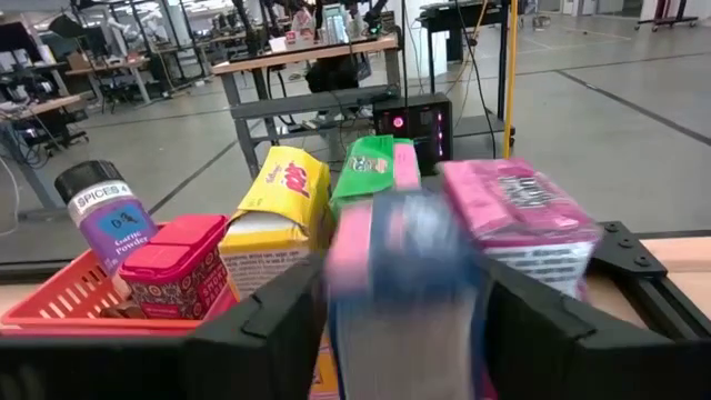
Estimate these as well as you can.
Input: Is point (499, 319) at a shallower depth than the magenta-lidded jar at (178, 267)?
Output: Yep.
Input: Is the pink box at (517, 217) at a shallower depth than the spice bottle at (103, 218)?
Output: Yep.
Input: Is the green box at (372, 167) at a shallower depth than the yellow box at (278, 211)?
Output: Nope.
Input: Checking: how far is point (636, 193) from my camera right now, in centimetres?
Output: 180.5cm.
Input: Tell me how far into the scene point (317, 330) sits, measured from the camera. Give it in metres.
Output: 0.088m.
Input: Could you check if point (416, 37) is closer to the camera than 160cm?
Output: Nope.
